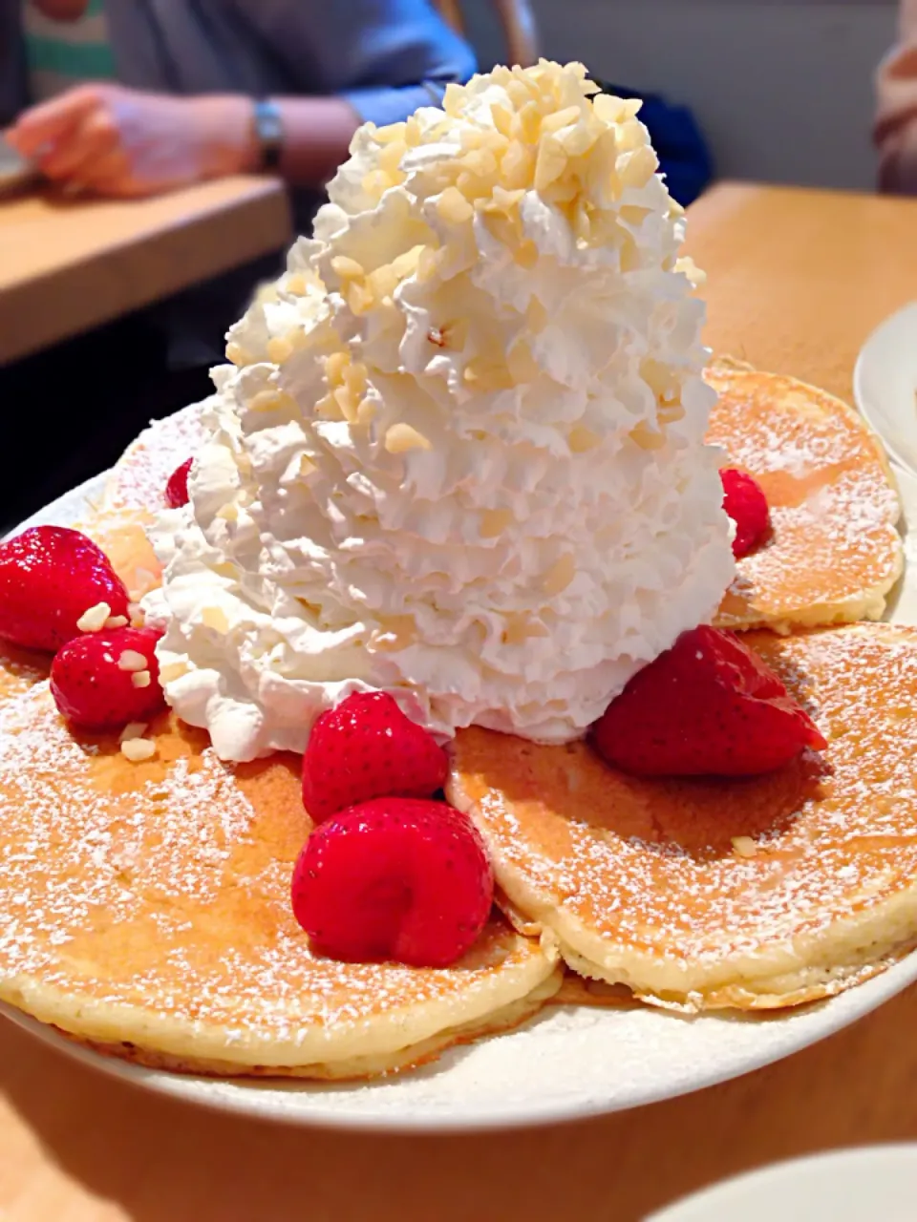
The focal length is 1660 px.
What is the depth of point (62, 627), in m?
0.35
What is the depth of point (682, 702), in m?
0.32
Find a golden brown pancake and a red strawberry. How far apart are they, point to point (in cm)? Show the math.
Golden brown pancake: pixel (806, 502), depth ≈ 40.6 cm
Red strawberry: pixel (706, 714), depth ≈ 31.7 cm
Difference in the image plane ≈ 6.0 cm
Depth difference = 40.6 - 31.7 = 8.9 cm
Total distance = sqrt(difference in the image plane^2 + depth difference^2) = sqrt(6.0^2 + 8.9^2) = 10.7 cm
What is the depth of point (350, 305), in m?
0.31
